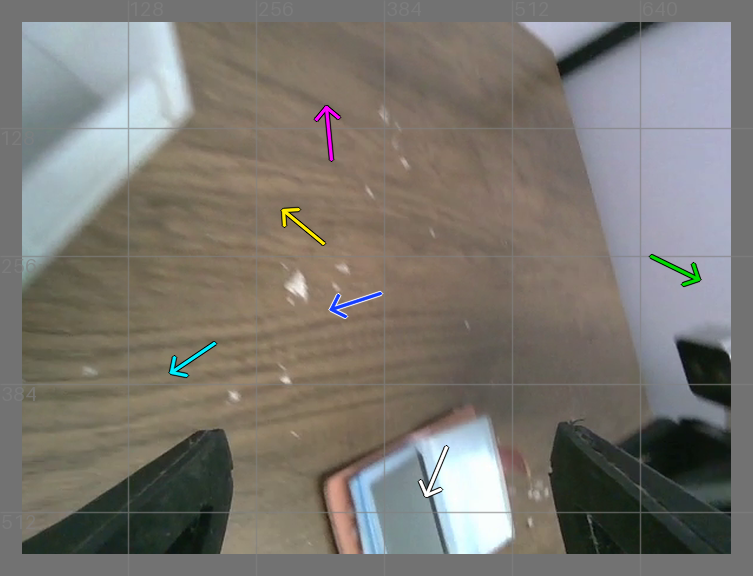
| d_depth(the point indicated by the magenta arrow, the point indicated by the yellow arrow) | 5 cm |
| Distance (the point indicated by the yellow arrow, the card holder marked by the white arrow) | 21 cm |
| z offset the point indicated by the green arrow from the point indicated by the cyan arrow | 46 cm |
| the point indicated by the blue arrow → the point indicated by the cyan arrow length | 11 cm |
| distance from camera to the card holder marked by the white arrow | 30 cm |
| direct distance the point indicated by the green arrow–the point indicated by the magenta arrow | 64 cm |
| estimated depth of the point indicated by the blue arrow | 30 cm |
